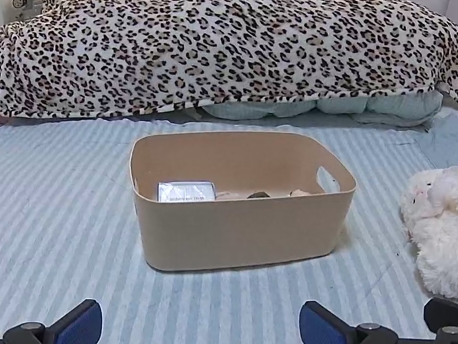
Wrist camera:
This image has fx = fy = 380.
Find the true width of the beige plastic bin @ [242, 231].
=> 28.3 cm
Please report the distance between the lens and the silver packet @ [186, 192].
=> 44.1 cm
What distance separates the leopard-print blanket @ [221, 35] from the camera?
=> 81.8 cm
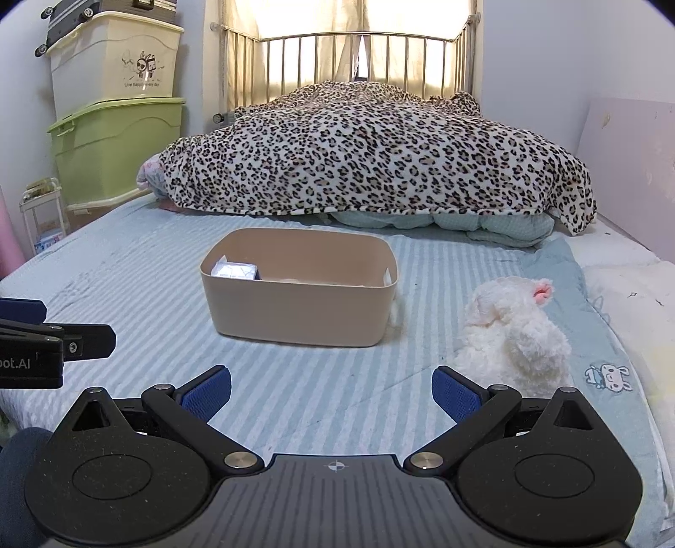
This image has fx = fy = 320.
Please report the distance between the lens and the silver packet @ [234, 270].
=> 43.9 cm
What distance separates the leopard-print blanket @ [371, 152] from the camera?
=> 80.6 cm
